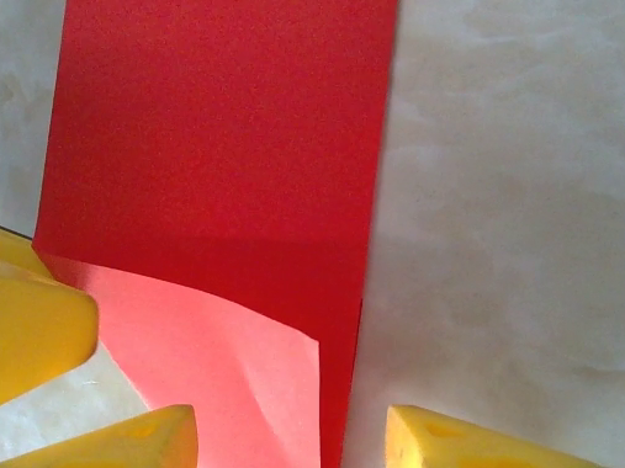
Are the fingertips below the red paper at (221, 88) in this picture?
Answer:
Yes.
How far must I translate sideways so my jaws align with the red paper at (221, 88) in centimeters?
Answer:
Left: 2.2 centimeters.
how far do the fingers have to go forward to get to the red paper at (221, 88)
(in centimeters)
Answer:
~9.3 centimeters.
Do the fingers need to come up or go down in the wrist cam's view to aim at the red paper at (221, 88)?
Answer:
Up.
